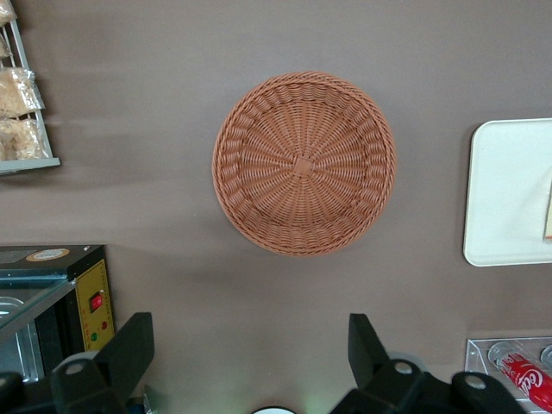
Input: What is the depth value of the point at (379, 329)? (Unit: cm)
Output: About 65.7 centimeters
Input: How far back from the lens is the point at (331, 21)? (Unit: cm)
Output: About 53.9 centimeters
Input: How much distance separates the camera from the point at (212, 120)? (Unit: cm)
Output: About 56.8 centimeters
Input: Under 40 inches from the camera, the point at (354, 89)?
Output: Yes
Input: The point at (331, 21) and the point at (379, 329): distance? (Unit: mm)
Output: About 564 millimeters
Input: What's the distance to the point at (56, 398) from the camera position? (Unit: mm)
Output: About 92 millimeters
